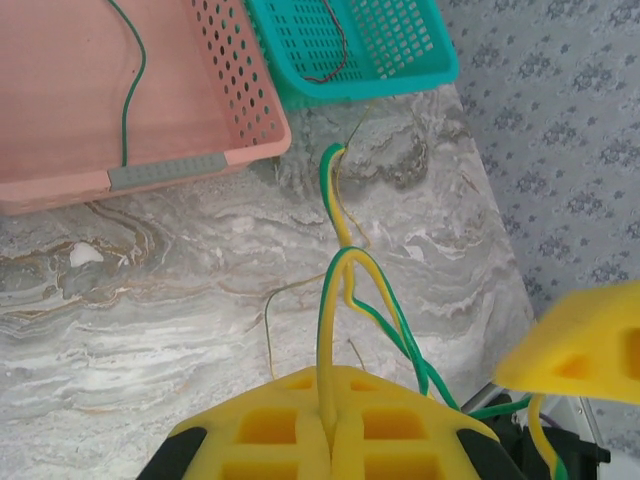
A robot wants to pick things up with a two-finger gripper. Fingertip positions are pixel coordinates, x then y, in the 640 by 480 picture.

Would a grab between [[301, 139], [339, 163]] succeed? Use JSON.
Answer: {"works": false, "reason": "slips"}

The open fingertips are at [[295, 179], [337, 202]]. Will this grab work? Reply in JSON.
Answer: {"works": true}

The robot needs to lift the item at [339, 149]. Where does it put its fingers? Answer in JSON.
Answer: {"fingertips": [[298, 187], [342, 248]]}

